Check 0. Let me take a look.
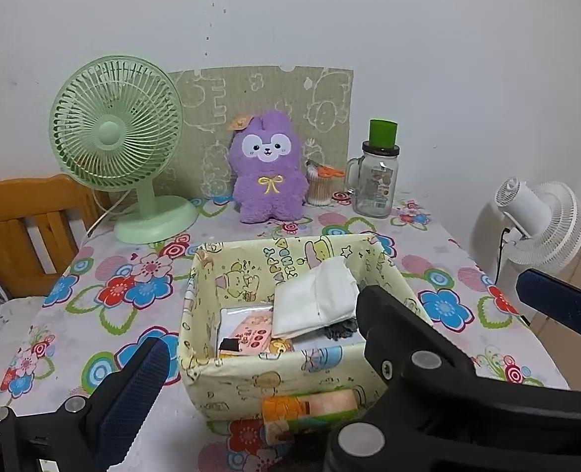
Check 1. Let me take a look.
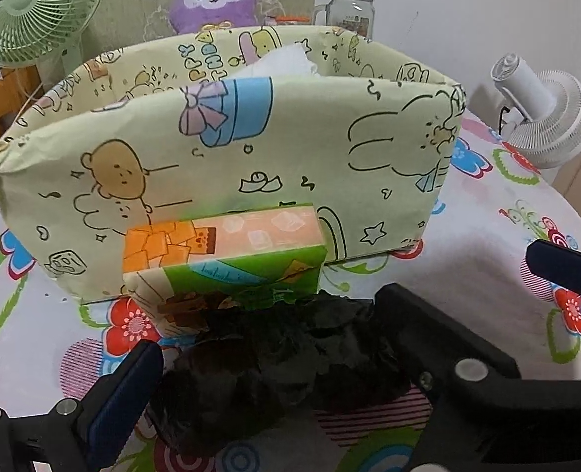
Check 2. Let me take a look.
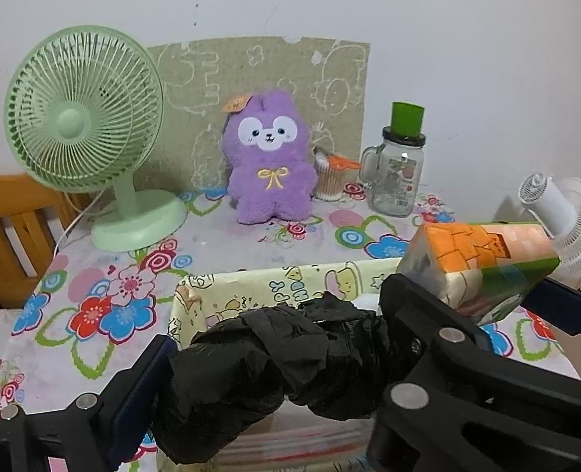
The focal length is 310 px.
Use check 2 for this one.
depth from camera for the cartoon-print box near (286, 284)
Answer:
23.4 centimeters
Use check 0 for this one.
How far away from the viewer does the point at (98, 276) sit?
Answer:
41.4 centimeters
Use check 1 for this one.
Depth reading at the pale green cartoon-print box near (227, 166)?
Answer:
9.9 centimeters
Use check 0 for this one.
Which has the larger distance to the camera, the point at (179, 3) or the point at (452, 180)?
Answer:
the point at (452, 180)
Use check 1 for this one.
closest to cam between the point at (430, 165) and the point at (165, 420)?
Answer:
the point at (165, 420)
